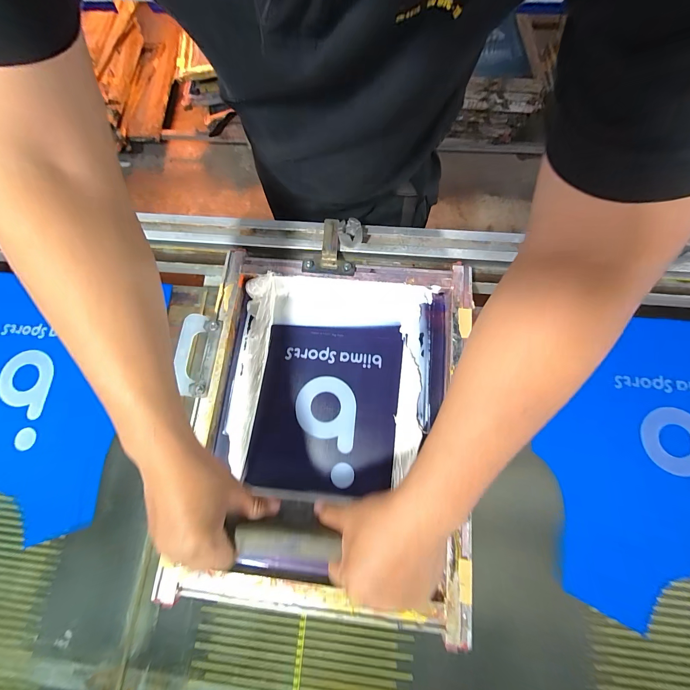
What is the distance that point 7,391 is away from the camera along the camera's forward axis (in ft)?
1.586

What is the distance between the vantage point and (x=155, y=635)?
15.87 inches

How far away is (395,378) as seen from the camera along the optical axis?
1.540ft

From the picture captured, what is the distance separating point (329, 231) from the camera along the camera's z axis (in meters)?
0.493

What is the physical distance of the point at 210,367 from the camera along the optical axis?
0.458 meters

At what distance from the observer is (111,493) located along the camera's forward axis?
457 millimetres

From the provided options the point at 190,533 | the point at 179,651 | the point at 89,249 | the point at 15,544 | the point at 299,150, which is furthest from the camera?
the point at 15,544

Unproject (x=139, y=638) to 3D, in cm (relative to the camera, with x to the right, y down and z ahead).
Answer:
(-27.1, 38.6, 40.4)

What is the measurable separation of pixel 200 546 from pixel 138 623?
0.935 feet

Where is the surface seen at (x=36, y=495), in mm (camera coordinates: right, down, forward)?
(-446, 217, 444)

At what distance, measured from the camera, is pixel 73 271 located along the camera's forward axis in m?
0.217

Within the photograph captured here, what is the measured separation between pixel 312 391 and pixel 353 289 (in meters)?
0.173

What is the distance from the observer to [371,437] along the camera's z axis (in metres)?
0.449

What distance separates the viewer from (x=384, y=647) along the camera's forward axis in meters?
0.393

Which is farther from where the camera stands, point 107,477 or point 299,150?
point 107,477

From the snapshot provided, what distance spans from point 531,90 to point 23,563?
69.90 inches

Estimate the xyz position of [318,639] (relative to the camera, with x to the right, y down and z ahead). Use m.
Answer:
(-0.035, 0.380, 0.397)

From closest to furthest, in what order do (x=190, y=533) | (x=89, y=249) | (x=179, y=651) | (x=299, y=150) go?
(x=89, y=249)
(x=190, y=533)
(x=299, y=150)
(x=179, y=651)

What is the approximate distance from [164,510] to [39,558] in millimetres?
358

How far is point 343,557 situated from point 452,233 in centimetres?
47.6

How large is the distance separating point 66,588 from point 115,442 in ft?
0.629

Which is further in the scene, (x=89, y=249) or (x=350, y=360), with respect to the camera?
(x=350, y=360)

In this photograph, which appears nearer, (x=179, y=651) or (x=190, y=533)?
(x=190, y=533)
